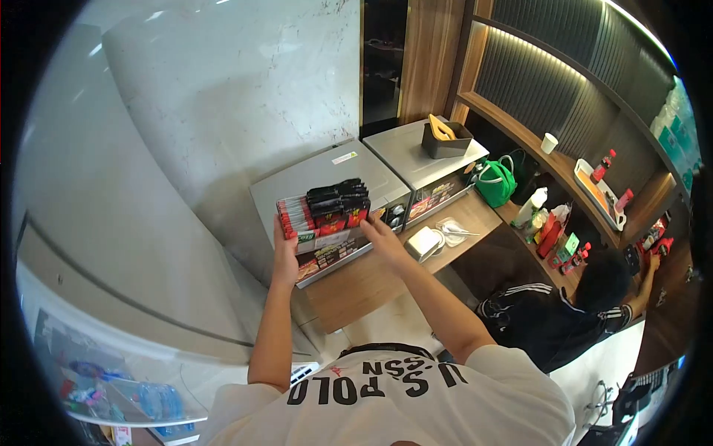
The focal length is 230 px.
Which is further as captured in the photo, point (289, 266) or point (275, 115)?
point (275, 115)

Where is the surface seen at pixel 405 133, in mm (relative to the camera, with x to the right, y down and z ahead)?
(207, -411, 990)

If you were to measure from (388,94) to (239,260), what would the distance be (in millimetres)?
1677

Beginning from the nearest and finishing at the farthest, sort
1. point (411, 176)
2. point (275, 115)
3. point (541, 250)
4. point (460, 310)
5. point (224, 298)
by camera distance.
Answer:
point (460, 310)
point (224, 298)
point (275, 115)
point (411, 176)
point (541, 250)

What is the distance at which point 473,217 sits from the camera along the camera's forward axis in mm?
1023

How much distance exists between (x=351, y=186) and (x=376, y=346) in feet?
1.438

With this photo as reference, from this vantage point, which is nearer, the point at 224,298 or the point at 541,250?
the point at 224,298

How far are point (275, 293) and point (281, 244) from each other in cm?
10.0

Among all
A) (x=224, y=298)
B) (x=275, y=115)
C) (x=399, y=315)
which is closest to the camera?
(x=224, y=298)

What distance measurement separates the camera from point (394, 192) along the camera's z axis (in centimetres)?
75.4

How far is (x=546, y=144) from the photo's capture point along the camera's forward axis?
2.252 ft

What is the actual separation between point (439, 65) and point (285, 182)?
5.615 feet

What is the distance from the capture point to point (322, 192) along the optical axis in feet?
1.613

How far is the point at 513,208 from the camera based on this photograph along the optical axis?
109.3cm

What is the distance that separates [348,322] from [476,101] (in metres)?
1.168

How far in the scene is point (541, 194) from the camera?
863 millimetres

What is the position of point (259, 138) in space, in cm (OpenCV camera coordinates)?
(-36.3, -29.8, 72.1)

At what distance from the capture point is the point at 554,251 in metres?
0.881

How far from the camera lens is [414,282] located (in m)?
0.443

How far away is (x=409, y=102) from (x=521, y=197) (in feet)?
2.710

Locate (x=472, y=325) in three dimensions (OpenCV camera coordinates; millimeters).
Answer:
(221, 205, 379)

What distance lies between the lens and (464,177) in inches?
36.79

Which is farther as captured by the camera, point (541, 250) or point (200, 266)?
point (541, 250)
